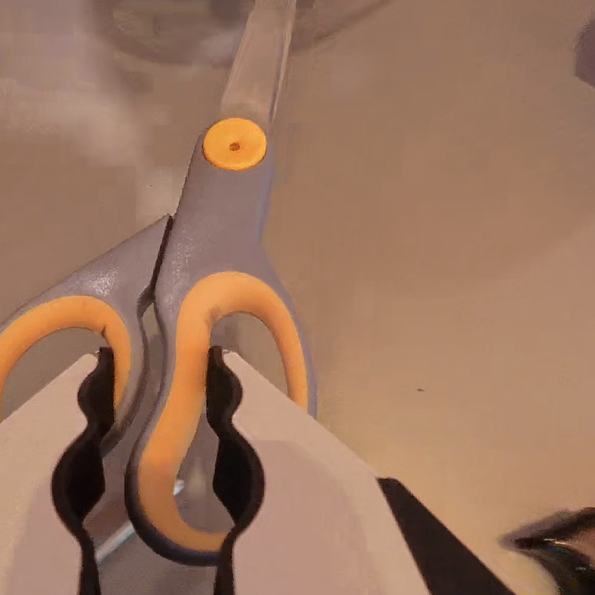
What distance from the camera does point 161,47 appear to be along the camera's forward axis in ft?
0.961

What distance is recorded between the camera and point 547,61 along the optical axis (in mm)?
287

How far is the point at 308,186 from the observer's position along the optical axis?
0.267 metres

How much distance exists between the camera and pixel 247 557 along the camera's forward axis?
0.075 meters

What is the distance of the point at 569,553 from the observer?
0.645ft

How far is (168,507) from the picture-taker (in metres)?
0.125
